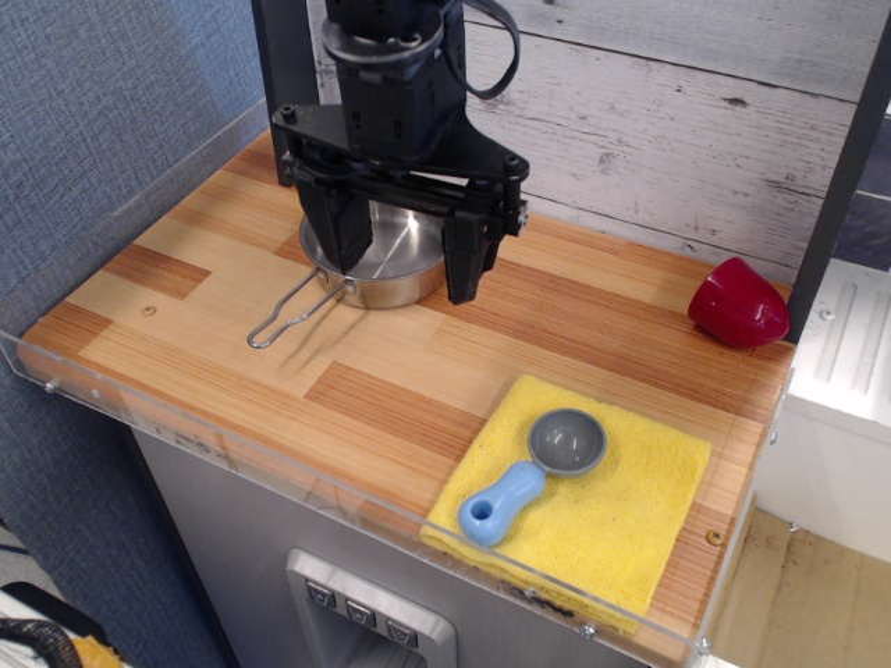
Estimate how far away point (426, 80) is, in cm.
28.3
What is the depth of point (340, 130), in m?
0.314
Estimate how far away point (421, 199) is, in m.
0.318
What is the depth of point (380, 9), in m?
0.255
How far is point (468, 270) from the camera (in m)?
0.322
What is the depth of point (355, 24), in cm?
26.5
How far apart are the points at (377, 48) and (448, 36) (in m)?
0.036
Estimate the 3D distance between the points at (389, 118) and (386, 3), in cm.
4.3
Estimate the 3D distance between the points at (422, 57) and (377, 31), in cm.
1.6
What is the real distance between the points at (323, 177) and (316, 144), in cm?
1.4
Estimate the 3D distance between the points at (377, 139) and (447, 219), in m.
0.037
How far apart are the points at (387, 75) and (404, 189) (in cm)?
5.3
